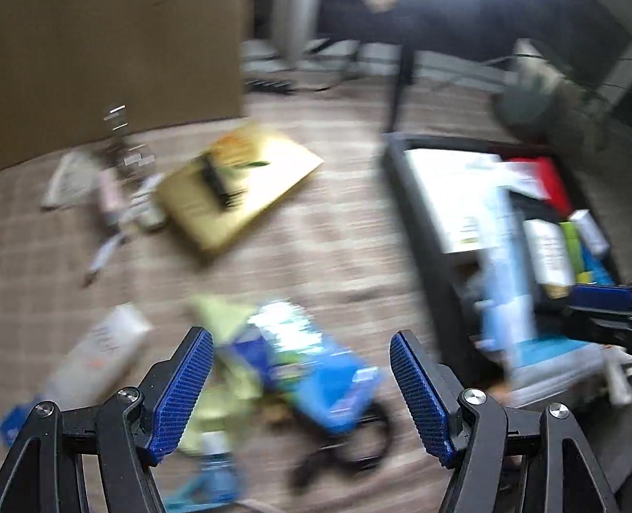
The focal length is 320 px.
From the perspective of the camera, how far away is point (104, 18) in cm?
20.4

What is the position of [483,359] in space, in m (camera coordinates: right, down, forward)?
(0.134, 0.083, 0.217)

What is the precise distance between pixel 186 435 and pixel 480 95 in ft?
2.112

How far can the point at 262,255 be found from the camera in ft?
0.892

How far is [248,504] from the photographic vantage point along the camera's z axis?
18.6cm

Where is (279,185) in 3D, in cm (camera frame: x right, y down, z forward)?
(-3.3, -6.5, 28.5)

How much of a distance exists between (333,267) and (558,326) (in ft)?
0.710

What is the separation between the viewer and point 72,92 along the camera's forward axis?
0.838 feet

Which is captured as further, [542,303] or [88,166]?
[88,166]

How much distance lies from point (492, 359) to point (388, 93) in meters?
0.376

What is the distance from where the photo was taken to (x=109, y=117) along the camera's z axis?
0.292 meters

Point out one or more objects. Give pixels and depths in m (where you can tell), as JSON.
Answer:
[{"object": "white box", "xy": [105, 353], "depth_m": 0.204}, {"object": "big cardboard box", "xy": [69, 27]}, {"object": "flat yellow box", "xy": [244, 185], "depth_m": 0.280}, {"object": "pen", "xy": [105, 251], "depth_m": 0.248}, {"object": "blue packet", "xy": [325, 369], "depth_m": 0.229}, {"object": "plaid cloth", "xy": [325, 226], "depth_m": 0.293}]

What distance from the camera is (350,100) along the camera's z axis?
38.7cm

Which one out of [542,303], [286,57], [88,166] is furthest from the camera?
[286,57]

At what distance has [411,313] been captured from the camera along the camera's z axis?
10.64 inches

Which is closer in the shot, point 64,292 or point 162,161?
point 64,292

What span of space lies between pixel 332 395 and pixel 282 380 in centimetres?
3.9

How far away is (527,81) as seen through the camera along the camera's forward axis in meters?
0.358
